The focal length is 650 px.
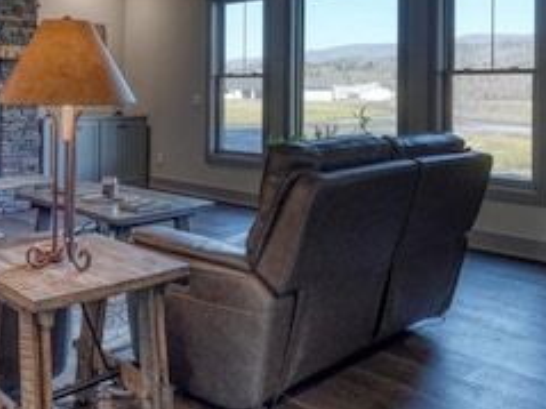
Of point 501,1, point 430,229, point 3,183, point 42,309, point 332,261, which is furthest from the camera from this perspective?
point 3,183

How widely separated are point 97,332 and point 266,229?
2.62ft

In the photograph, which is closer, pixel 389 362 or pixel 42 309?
pixel 42 309

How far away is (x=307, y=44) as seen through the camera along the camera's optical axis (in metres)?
6.35

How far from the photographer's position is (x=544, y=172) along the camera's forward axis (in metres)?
4.93

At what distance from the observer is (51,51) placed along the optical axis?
6.68ft

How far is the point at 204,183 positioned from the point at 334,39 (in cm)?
227

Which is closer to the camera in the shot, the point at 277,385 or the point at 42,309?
the point at 42,309

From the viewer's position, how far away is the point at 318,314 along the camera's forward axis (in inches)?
109

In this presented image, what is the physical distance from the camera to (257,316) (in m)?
2.51

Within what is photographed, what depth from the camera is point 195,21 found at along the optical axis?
719 centimetres

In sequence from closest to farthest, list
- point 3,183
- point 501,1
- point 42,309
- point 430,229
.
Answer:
point 42,309 < point 430,229 < point 501,1 < point 3,183

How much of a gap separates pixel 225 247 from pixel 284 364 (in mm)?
501

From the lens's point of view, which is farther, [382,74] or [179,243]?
[382,74]

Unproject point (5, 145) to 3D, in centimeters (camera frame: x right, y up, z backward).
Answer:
(-283, 64, -671)

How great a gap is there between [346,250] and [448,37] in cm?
322

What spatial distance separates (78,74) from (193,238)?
1.00 meters

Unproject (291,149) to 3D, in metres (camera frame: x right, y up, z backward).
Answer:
(0.06, 0.22, -2.48)

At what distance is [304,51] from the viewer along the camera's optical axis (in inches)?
251

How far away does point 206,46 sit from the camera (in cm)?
710

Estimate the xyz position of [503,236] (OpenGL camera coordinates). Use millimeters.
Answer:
(1730, -203, -5212)

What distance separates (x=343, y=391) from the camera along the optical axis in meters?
2.96

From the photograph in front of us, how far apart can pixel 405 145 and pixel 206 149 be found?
4.48 meters
